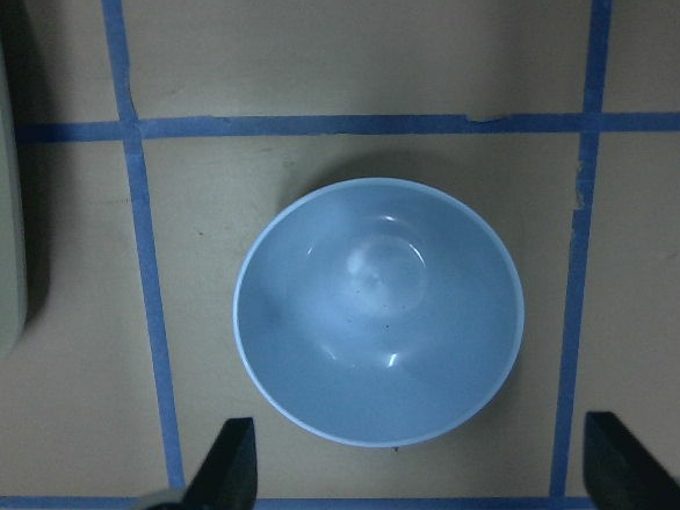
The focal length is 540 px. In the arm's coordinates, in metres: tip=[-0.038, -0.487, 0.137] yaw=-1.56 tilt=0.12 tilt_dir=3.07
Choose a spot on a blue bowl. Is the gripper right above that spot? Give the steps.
Blue bowl: at (377, 309)
Where the gripper would land: (400, 277)
Error right in the picture: about -0.012 m
Error up in the picture: about -0.019 m
Picture right, in the arm's axes = (cos(yaw), sin(yaw)) = (cos(-1.56), sin(-1.56)) = (0.011, -1.000)
Picture up, in the arm's axes = (-sin(yaw), cos(yaw)) = (1.000, 0.011)
Move = error right * picture right + error up * picture up = -0.012 * (0.011, -1.000) + (-0.019) * (1.000, 0.011) = (-0.019, 0.012) m
Goal = tip + move = (-0.038, -0.487) + (-0.019, 0.012) = (-0.057, -0.475) m
Distance to move = sqrt((-0.019)^2 + 0.012^2) = 0.022 m
Lined up (within 0.02 m)? 0.022 >= 0.02, so no
